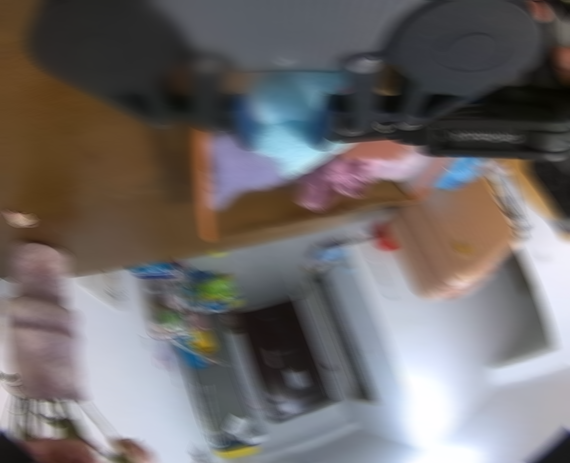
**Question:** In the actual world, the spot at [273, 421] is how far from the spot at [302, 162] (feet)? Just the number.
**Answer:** 15.7

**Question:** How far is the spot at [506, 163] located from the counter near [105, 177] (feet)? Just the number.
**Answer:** 2.4

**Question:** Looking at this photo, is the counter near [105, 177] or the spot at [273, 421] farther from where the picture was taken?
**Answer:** spot at [273, 421]

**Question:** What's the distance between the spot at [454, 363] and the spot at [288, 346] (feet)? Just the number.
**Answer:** 9.1

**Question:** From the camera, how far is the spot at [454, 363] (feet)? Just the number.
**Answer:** 7.1

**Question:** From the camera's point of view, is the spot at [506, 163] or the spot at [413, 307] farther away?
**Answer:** spot at [413, 307]

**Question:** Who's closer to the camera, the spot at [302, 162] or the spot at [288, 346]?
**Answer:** spot at [302, 162]

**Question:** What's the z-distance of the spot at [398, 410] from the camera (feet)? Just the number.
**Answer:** 6.9

